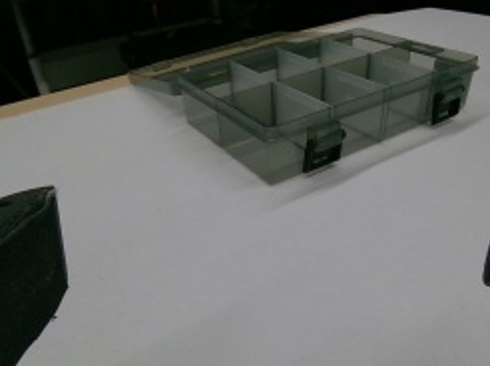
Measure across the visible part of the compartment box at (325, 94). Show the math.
Physical size ≈ 22.4 cm
Edges: (195, 128), (475, 57)
Size in pixels = √((475 - 195)² + (128 - 57)²) = 289 px
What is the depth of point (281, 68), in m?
0.382
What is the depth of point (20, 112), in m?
0.412
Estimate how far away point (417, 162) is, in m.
0.288
